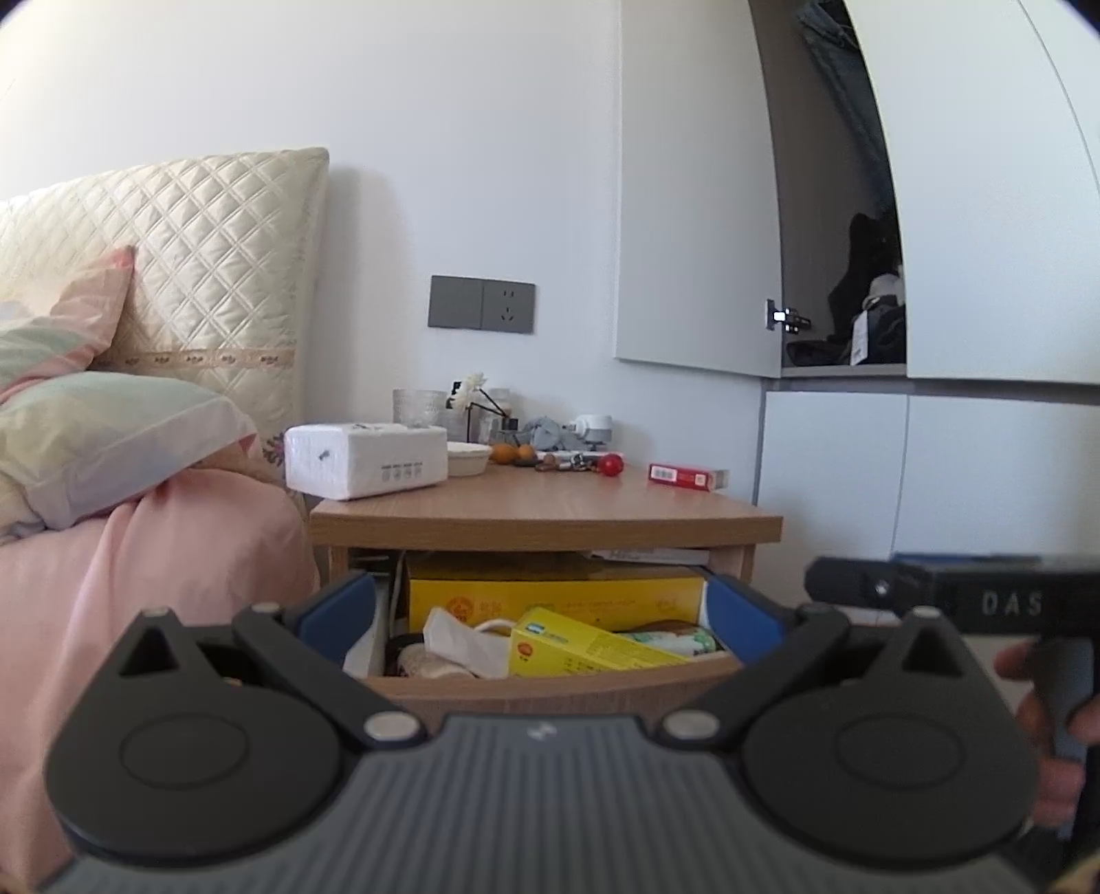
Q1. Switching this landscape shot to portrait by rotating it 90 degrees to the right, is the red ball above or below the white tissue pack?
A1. below

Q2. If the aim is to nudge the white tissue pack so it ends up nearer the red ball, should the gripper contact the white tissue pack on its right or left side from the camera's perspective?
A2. left

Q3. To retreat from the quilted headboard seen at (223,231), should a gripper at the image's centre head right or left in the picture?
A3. right

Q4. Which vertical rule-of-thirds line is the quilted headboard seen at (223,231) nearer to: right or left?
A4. left

